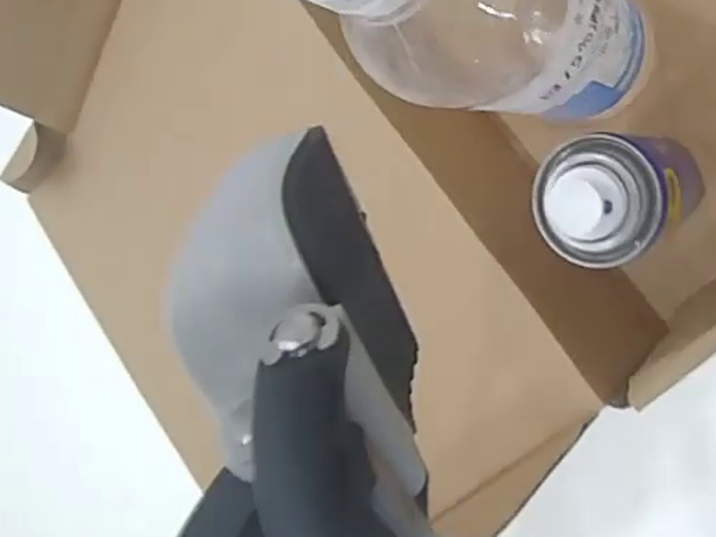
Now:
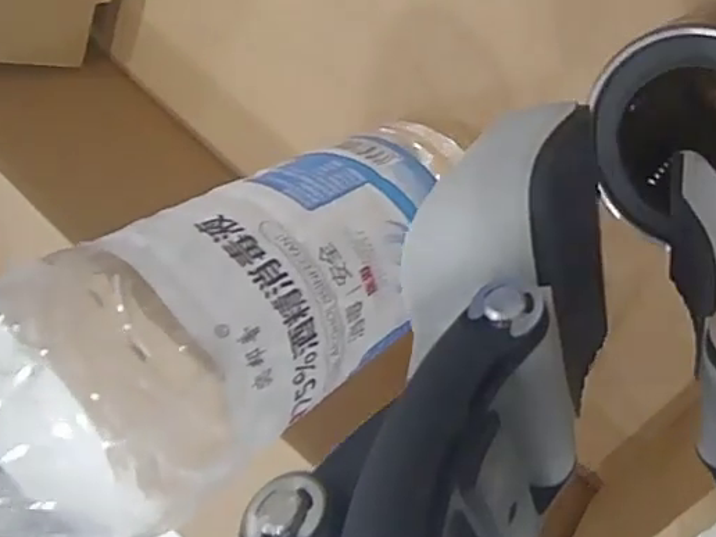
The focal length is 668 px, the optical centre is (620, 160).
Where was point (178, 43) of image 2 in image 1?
out of view
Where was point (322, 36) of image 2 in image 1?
out of view
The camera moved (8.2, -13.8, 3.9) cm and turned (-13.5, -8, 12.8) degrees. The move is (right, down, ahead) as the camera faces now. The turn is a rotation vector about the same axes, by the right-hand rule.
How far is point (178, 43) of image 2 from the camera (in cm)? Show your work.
Same point in image 1: out of view, so can't triangulate
Estimated depth ≈ 27.2 cm
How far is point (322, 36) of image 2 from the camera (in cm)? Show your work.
Same point in image 1: out of view, so can't triangulate
Estimated depth ≈ 24.6 cm
